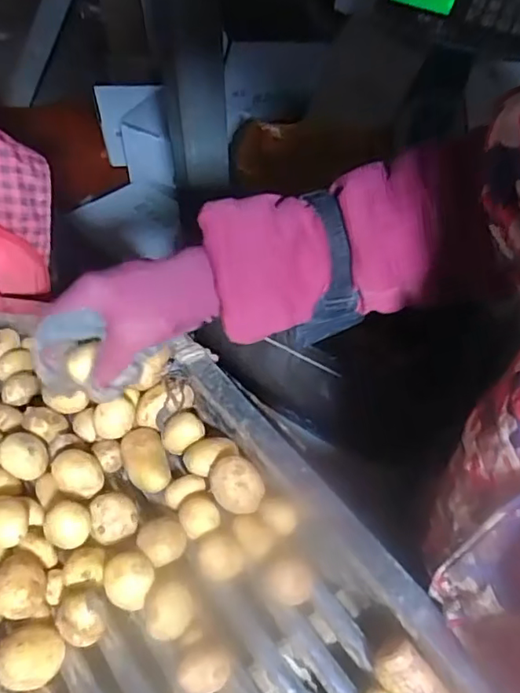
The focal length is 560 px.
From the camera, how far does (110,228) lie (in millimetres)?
1465

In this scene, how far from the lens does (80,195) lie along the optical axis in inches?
83.77

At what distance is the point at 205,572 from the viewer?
464 mm

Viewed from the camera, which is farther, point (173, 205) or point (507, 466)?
point (173, 205)

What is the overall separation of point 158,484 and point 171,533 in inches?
2.20

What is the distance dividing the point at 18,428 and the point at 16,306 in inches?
6.11

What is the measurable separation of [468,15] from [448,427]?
0.546 metres

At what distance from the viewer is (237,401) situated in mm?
529

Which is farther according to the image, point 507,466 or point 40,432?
point 40,432

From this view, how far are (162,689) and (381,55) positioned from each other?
1.630 metres

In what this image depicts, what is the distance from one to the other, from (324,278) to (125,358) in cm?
15.0

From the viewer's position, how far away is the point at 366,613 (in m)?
0.467

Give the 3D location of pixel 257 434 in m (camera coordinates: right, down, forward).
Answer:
(-0.002, 0.080, 0.506)

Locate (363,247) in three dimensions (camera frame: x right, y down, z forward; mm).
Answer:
(72, -69, 394)

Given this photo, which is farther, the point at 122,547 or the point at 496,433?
the point at 122,547

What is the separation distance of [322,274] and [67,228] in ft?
3.836

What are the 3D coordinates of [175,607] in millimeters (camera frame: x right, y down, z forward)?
(-67, 208, 443)

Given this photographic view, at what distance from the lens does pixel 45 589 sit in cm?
43.9

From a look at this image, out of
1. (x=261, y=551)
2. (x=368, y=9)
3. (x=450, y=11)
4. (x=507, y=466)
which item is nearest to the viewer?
(x=507, y=466)

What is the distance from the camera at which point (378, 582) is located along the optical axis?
420mm

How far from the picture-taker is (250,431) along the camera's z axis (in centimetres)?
50.8

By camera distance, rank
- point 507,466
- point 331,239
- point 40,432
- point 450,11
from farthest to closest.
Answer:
point 450,11
point 40,432
point 331,239
point 507,466

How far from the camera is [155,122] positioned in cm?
152.7
